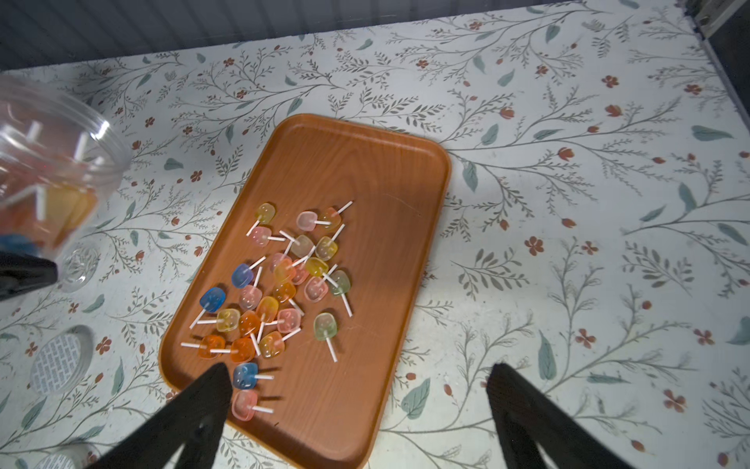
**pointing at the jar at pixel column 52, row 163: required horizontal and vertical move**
That's 15.3 cm left and 5.8 cm up.

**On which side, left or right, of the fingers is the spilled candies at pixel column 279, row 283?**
It's left for the spilled candies at pixel column 279, row 283.

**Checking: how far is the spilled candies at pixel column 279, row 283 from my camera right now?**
Depth: 26.1 cm.

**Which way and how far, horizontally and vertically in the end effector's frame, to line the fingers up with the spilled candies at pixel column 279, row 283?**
Move the gripper 8.5 cm left and 7.3 cm down.

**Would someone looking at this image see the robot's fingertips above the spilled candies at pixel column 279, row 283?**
No.

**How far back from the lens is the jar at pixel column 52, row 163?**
It's roughly 12.8 cm from the lens.

